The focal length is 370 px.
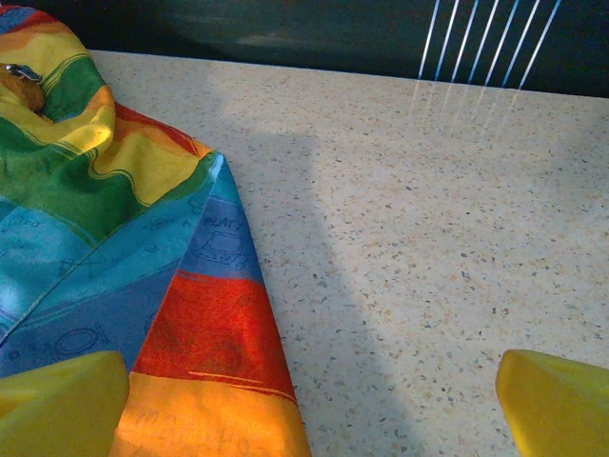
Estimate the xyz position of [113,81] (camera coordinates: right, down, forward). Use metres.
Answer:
(-0.196, -0.154, 0.376)

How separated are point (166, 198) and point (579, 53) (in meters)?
0.43

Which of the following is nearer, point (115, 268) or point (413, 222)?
point (115, 268)

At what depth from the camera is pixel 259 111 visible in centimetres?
34.1

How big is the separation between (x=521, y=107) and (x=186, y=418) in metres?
0.39

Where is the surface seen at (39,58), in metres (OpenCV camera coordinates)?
(-0.234, -0.153, 0.324)

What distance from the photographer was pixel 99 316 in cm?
17.6

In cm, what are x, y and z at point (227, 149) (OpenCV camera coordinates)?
(-6.3, -6.7, 29.9)

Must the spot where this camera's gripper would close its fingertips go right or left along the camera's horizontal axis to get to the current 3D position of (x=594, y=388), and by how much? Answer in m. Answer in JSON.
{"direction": "right", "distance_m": 0.053}

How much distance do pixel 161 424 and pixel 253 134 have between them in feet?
0.76

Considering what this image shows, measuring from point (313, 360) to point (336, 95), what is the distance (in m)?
0.27

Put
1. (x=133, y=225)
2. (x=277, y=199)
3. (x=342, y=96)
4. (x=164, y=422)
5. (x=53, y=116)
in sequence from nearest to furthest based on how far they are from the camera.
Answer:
1. (x=164, y=422)
2. (x=133, y=225)
3. (x=277, y=199)
4. (x=53, y=116)
5. (x=342, y=96)

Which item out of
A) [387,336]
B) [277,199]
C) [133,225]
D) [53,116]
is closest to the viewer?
[387,336]

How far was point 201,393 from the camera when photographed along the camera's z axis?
0.15 meters

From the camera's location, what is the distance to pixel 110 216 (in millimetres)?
216

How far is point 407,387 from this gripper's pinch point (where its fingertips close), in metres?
0.10

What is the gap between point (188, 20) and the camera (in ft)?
1.38

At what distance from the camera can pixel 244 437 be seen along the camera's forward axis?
0.14 meters

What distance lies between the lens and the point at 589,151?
1.024 ft

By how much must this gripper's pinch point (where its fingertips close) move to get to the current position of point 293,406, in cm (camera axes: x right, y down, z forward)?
(-0.7, 3.7, 6.0)

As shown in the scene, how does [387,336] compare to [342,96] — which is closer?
[387,336]

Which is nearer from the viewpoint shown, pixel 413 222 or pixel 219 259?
pixel 219 259

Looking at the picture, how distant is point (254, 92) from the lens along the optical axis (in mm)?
365

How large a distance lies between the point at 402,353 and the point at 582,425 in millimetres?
120

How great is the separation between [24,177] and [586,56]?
512 millimetres

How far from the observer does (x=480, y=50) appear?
0.39 metres

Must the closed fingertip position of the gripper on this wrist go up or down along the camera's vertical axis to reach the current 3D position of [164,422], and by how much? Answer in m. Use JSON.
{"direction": "down", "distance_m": 0.041}
